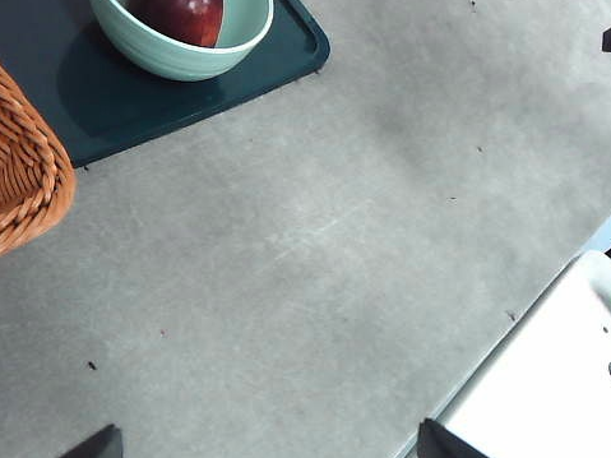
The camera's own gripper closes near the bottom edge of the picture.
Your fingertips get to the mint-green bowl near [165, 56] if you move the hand 65 millimeters left, 85 millimeters up and 270 millimeters forward.
